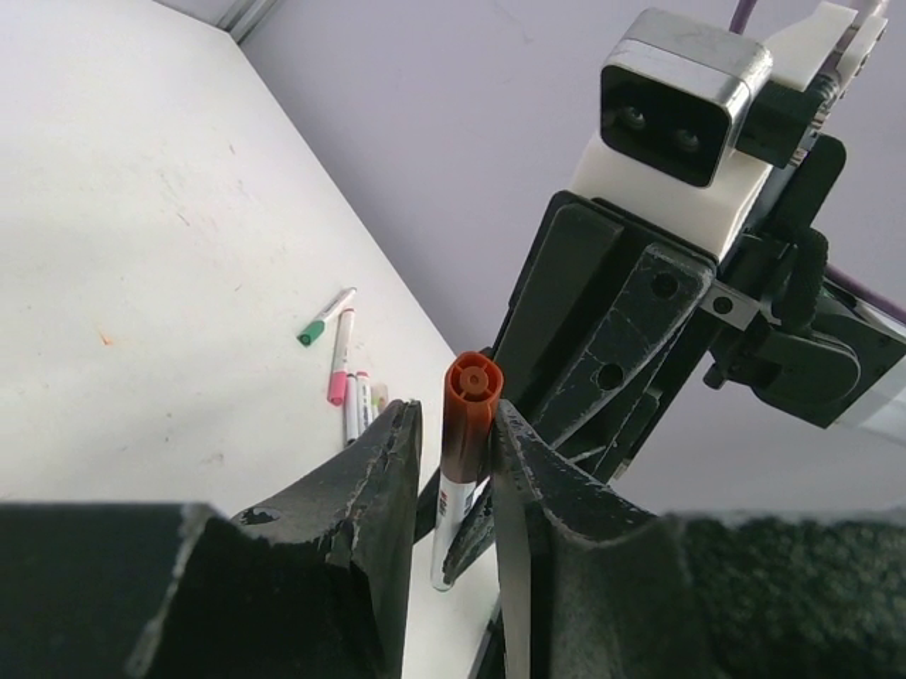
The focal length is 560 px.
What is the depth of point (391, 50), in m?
0.686
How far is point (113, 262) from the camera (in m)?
0.361
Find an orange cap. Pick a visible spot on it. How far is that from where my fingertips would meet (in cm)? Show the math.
Where the fingertips would meet: at (454, 412), depth ≈ 14.9 cm
Orange cap: at (473, 382), depth ≈ 12.2 cm
Ahead = object depth - fingertip depth = 12.2 - 14.9 = -2.7 cm
Right of the fingertips ≈ 0.4 cm
Down from the fingertips ≈ -1.0 cm
Distance = √(ahead² + right² + down²) = √((-2.7)² + 0.4² + (-1.0)²) = 2.9 cm
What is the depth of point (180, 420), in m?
0.336
